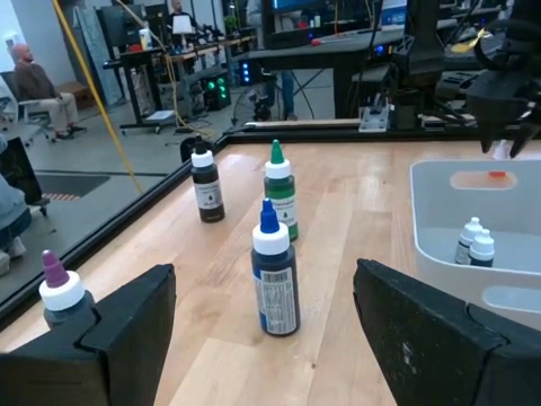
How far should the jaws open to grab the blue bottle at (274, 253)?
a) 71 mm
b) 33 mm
b

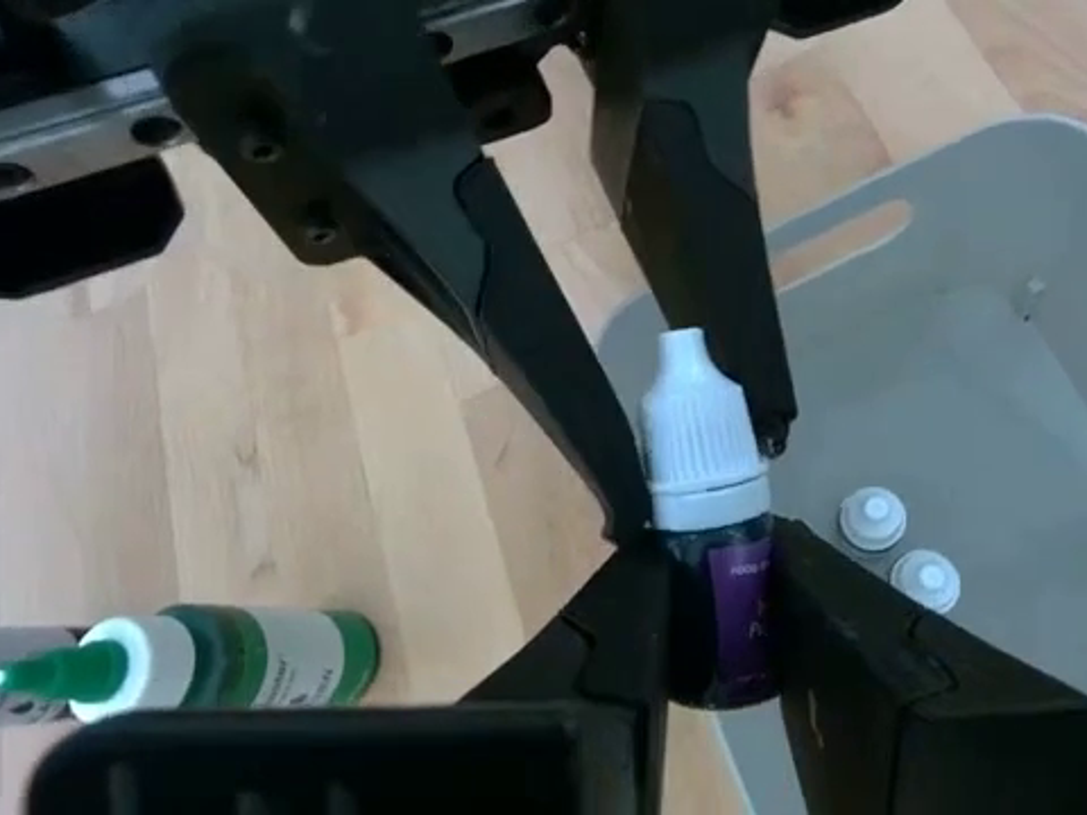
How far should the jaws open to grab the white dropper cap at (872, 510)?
19 mm

